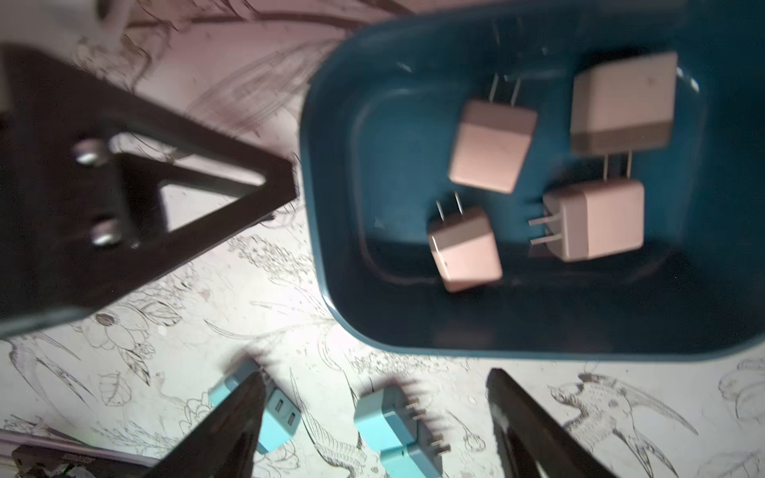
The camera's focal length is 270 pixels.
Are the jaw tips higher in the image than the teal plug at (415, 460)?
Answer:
Yes.
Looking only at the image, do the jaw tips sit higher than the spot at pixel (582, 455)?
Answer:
Yes.
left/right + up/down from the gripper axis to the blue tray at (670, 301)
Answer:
It's 7.3 inches to the right and 0.9 inches down in the gripper's frame.
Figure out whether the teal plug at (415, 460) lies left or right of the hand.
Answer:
I'm going with right.
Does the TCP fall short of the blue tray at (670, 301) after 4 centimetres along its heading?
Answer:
yes
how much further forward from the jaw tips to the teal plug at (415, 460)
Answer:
Close to 2.6 inches.
